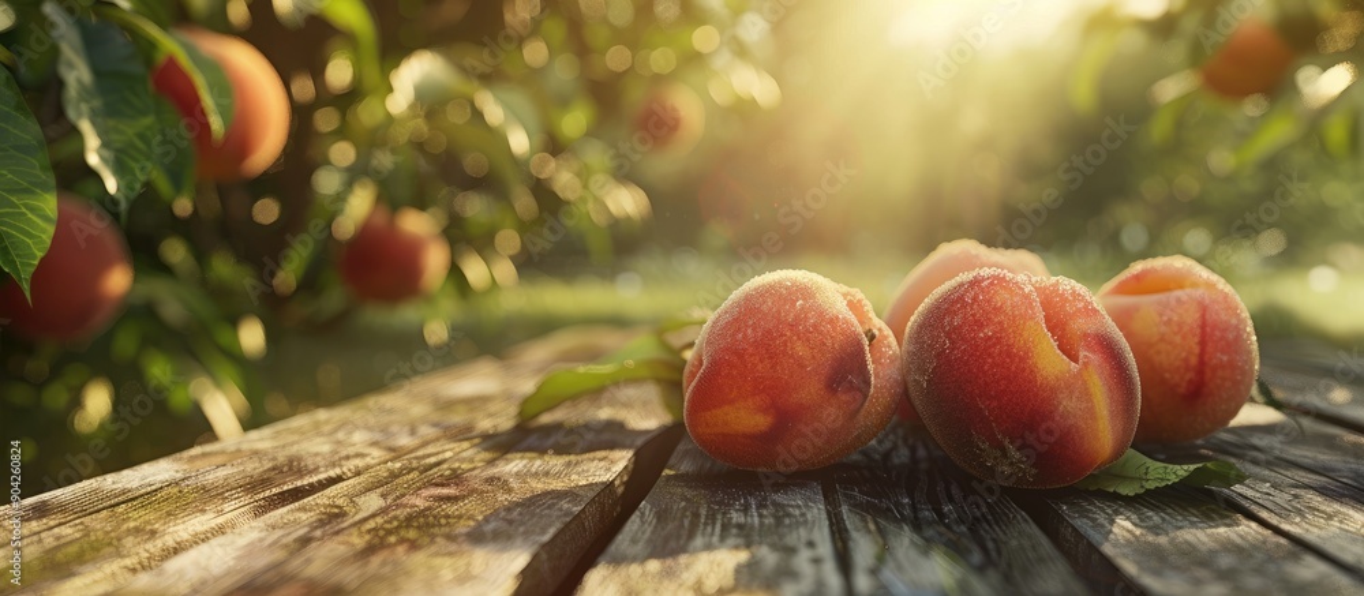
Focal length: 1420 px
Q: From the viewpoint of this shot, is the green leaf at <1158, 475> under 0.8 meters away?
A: Yes
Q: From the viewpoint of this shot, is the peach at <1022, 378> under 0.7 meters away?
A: Yes
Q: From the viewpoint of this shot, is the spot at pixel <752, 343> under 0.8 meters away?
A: Yes
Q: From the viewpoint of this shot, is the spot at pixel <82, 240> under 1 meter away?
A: Yes
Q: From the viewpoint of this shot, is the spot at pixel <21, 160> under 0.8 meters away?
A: Yes
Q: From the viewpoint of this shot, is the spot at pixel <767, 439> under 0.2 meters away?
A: No
